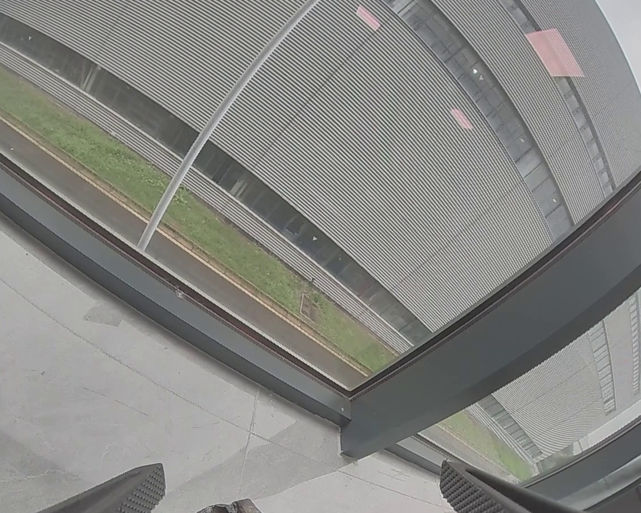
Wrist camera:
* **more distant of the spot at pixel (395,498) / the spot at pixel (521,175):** The spot at pixel (395,498)
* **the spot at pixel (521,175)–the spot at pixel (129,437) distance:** 31.4 in
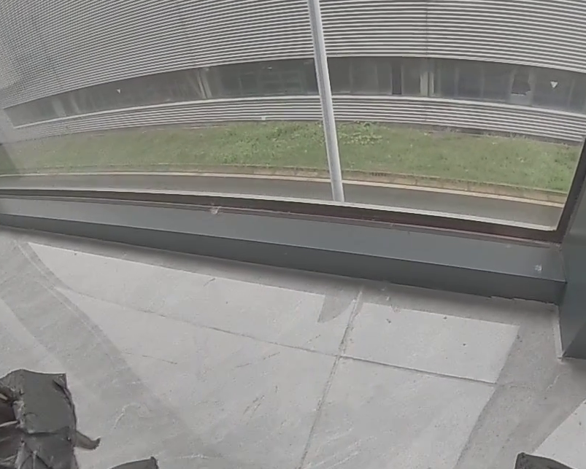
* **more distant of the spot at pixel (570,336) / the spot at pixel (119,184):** The spot at pixel (119,184)
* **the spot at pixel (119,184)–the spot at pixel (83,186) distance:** 4.7 in
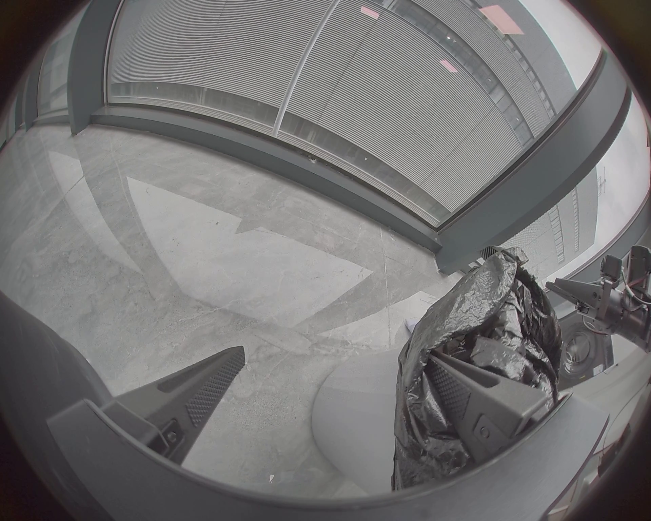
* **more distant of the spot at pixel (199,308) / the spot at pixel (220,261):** The spot at pixel (220,261)
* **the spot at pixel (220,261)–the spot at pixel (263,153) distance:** 11.6 in
